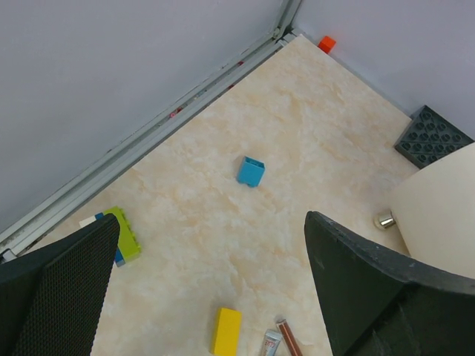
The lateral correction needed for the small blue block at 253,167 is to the right.
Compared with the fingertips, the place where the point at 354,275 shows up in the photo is lower.
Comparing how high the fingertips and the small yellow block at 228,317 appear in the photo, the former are higher.
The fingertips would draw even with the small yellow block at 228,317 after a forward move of 0.034 m.
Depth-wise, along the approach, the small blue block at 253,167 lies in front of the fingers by 0.220 m.
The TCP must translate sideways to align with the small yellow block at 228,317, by 0.020 m to the right.
